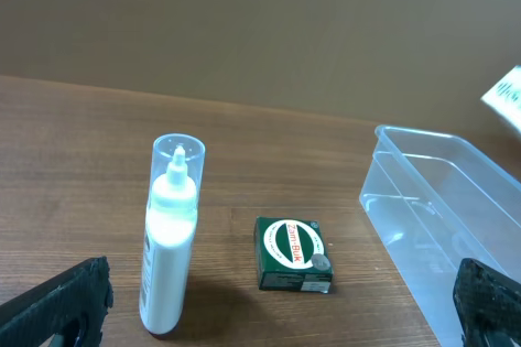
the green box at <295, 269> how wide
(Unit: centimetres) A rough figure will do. 6 centimeters
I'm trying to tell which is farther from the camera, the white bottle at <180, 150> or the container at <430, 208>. The container
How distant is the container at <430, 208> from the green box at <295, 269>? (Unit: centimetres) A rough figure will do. 13 centimeters
